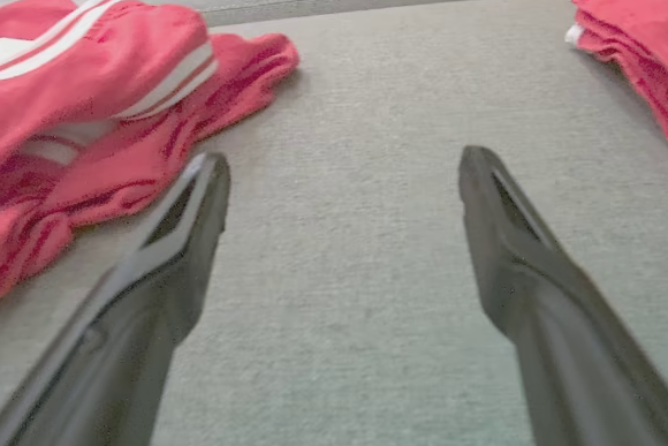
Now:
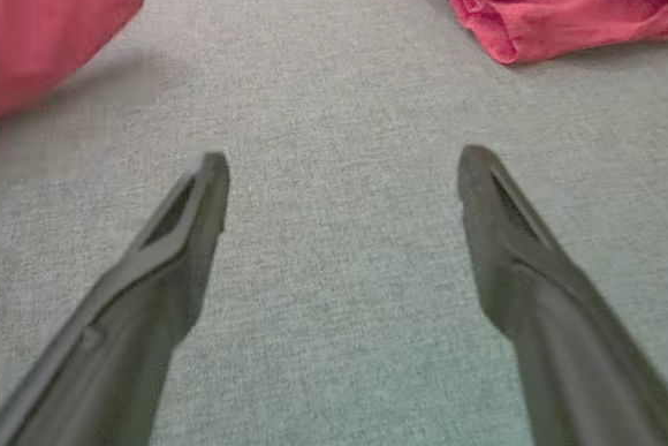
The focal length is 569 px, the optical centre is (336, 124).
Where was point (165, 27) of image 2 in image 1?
[347, 113]
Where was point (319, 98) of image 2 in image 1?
hidden
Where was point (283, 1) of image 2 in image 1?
[464, 95]
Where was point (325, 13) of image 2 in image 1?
[510, 112]
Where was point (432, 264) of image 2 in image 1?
hidden
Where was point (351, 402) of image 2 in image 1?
out of view
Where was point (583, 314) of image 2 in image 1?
on the gripper
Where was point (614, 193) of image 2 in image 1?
out of view
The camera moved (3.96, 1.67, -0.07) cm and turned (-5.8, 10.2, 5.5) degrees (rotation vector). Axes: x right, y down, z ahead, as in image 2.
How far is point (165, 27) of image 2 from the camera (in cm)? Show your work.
Match in image 1: (347, 113)
Lens distortion: small
With the camera's turn undone = (347, 113) rotated by (5.8, -10.2, -5.5) degrees = (241, 58)
Shift in x = 241 - 165 = 76 px
Pixels from centre = 241 - 336 = -95 px
Depth = (focal length * move right - pixels from centre * move ahead) / shift = (569 * 3.96 - (-95) * (-0.07)) / 76 = (2253.24 - 6.65) / 76 = 2246.59 / 76 = 29.6 cm
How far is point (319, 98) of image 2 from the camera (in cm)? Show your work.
Match in image 1: hidden, so can't triangulate
Depth ≈ 24.4 cm
